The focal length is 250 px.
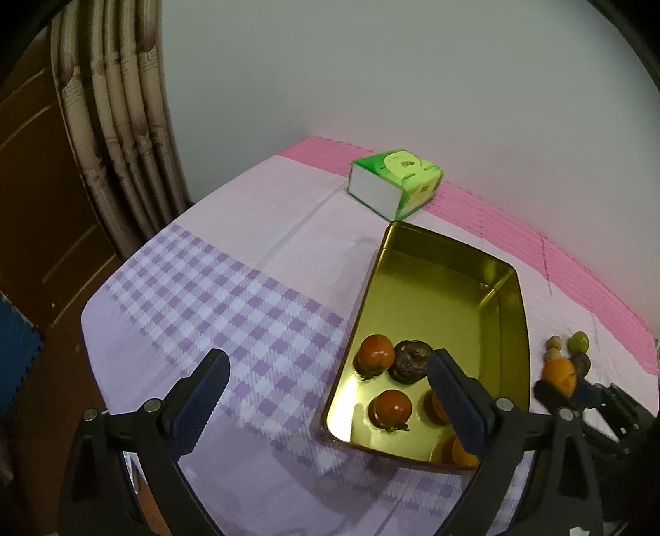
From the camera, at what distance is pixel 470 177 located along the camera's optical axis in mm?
425

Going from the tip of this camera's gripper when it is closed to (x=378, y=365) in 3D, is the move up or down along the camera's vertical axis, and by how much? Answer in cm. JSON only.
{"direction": "down", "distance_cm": 3.6}

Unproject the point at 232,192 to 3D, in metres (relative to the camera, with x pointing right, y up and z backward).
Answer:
(-0.150, 0.136, -0.363)

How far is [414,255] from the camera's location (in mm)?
303

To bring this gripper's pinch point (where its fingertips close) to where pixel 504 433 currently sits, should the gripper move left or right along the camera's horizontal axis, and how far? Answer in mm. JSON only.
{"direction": "right", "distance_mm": 52}

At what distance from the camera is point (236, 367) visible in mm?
204

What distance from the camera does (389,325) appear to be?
246mm

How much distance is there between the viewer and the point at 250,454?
0.161 metres

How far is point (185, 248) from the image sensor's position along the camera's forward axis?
28.5 centimetres

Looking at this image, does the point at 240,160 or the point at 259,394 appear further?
the point at 240,160

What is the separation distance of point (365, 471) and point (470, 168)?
1.692ft

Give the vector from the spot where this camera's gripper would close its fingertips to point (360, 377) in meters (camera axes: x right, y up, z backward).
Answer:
(0.028, -0.052, -0.080)

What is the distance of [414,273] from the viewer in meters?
0.290

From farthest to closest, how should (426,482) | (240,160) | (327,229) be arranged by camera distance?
(240,160) > (327,229) > (426,482)

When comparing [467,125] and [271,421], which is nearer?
[271,421]

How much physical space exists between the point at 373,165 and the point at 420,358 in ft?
0.862

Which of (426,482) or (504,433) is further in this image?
(426,482)

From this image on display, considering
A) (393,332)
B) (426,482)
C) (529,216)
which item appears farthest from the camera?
(529,216)

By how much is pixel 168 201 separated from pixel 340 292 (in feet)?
3.450

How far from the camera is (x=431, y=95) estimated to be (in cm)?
35.1

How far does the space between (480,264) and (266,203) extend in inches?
11.94

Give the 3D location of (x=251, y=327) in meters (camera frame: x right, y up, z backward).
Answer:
(-0.072, -0.045, -0.230)

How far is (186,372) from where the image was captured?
194mm

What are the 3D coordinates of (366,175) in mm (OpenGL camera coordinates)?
(53, 147, -335)

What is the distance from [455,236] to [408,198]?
0.334 feet

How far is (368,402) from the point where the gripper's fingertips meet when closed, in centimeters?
10.3

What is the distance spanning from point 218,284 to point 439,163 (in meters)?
0.458
